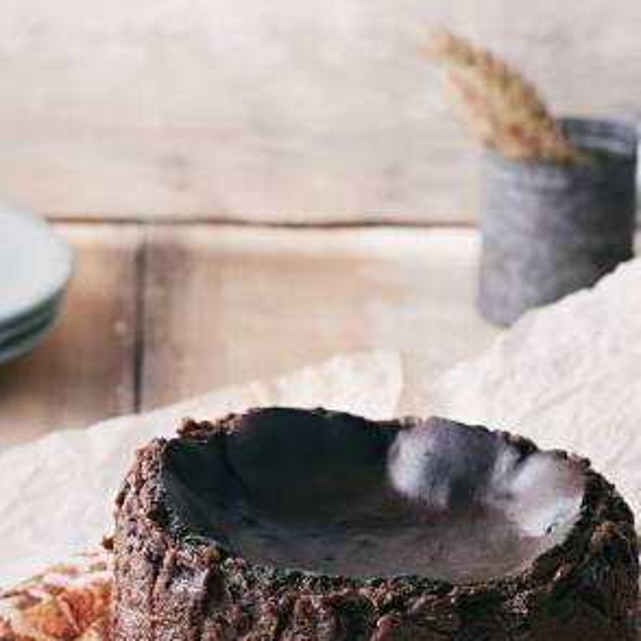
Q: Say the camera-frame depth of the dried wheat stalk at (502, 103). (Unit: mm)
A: The dried wheat stalk at (502, 103) sits about 1333 mm away.
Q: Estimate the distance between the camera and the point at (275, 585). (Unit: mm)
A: 950 mm from the camera.
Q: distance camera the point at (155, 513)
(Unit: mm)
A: I'd estimate 986 mm.
